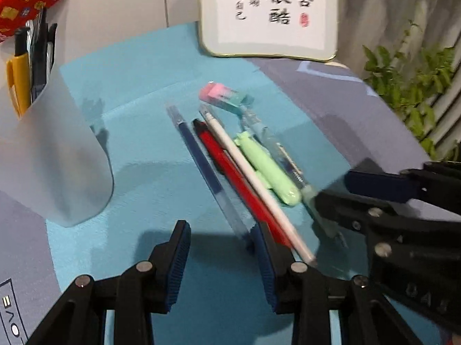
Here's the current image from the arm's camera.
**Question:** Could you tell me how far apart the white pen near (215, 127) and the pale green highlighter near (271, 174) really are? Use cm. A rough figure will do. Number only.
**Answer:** 6

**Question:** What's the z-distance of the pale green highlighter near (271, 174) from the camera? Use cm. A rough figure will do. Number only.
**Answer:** 14

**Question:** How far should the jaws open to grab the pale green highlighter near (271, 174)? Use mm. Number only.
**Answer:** 16

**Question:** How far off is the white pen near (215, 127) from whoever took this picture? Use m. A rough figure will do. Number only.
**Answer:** 0.16

